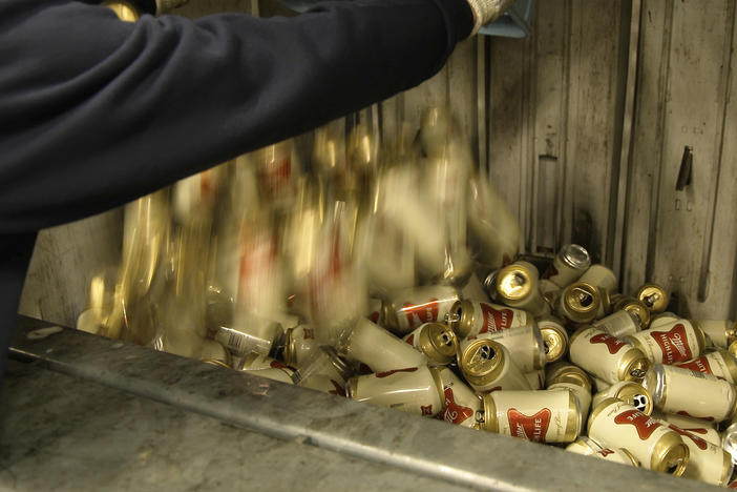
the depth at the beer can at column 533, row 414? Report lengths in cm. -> 125.7 centimetres
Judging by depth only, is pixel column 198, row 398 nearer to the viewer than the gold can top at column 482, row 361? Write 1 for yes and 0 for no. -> 1
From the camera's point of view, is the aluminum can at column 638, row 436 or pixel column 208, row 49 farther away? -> the aluminum can at column 638, row 436
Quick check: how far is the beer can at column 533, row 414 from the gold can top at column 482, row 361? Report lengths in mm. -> 113 millimetres
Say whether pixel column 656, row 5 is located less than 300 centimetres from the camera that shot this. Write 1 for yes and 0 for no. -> 1
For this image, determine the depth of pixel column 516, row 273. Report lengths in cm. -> 153.1 centimetres
